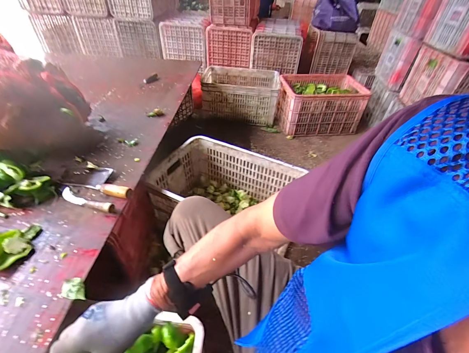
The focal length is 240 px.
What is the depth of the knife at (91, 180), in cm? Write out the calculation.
Edges: (63, 172), (132, 189)
Real size across the line of sight ≈ 20.9 cm
Size in the image = sqrt((132 - 63)^2 + (189 - 172)^2) = 71 px
Distance from the camera = focal length * real size / size in the image = 240 * 20.9 / 71 = 70.6 cm
